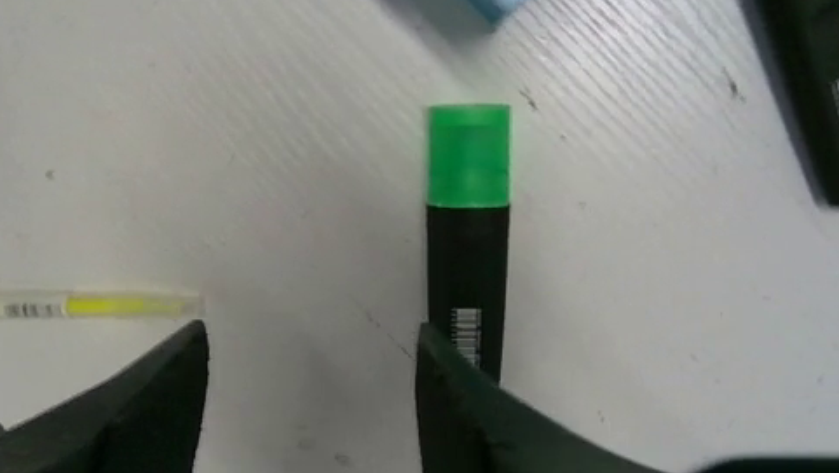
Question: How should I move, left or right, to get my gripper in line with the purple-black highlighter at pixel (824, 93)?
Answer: right

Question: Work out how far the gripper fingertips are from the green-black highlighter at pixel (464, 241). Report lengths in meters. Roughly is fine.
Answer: 0.09

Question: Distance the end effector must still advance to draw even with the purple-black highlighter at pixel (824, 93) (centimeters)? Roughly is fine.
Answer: 8

